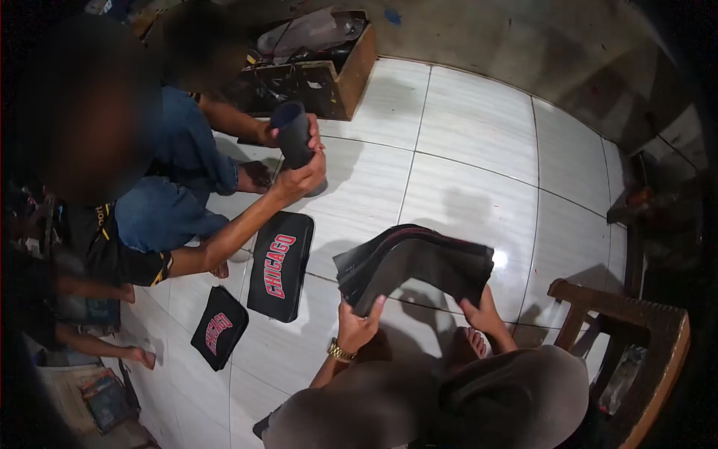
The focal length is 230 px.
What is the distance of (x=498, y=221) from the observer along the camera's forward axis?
21.44 inches

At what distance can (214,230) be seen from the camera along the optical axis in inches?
20.40

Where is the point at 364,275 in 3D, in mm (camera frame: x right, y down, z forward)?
(2, 73, 356)

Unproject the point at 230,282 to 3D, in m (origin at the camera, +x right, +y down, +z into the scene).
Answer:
(-0.413, 0.168, 0.625)

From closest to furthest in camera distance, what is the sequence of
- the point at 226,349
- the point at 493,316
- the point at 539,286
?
1. the point at 493,316
2. the point at 539,286
3. the point at 226,349

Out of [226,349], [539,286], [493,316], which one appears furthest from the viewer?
[226,349]

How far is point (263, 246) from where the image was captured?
603mm

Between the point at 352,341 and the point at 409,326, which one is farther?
the point at 409,326

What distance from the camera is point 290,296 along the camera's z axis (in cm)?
57.4

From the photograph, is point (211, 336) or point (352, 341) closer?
point (352, 341)

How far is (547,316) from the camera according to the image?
46.7cm

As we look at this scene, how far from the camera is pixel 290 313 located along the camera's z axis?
57.0cm

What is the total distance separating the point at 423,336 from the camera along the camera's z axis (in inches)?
20.78

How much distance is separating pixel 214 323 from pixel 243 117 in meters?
0.62

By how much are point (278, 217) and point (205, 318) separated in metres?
0.44

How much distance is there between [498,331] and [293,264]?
501mm

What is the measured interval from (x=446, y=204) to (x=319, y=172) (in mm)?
326

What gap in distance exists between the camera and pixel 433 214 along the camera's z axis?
56.6 cm

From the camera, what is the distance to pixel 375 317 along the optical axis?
384 mm

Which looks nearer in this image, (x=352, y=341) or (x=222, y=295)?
(x=352, y=341)

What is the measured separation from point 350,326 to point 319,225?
1.013 feet

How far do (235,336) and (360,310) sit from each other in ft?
1.61

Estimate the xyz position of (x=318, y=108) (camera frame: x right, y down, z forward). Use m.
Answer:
(-0.137, -0.370, 0.637)
